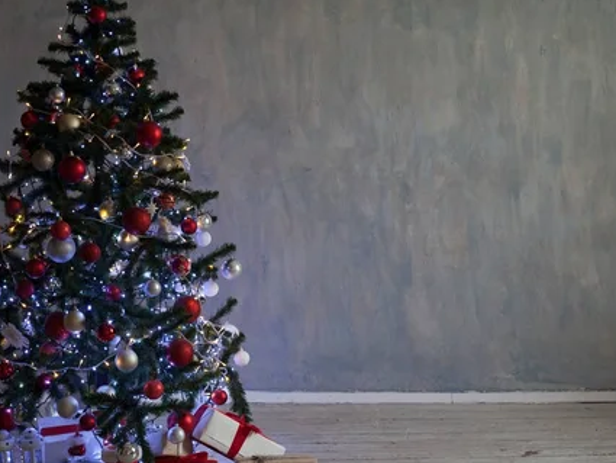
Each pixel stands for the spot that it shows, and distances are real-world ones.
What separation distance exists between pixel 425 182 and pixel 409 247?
0.32 m

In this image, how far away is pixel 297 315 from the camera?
185 inches

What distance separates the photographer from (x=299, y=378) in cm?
471

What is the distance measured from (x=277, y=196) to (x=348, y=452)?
1.38m

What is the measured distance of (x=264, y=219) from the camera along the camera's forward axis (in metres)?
4.68

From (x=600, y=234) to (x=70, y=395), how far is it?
8.61ft

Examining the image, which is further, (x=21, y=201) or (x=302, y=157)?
(x=302, y=157)

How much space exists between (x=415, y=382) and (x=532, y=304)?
0.67 meters

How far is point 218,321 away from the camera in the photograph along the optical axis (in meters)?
3.61

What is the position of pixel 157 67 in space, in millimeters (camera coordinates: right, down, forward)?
(-707, -769, 4667)

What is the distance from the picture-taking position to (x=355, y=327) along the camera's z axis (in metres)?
4.69

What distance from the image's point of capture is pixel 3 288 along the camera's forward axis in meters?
3.28

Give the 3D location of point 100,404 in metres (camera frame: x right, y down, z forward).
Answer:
(-0.65, 0.54, 3.15)

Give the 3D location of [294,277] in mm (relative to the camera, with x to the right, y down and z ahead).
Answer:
(-61, 219, 4689)

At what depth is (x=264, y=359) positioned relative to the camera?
470 centimetres

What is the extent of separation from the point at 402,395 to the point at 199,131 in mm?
1564

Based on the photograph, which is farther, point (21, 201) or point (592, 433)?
point (592, 433)

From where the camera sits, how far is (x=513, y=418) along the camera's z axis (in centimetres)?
432

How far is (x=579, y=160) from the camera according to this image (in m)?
4.63

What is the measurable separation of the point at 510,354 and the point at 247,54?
1882 millimetres
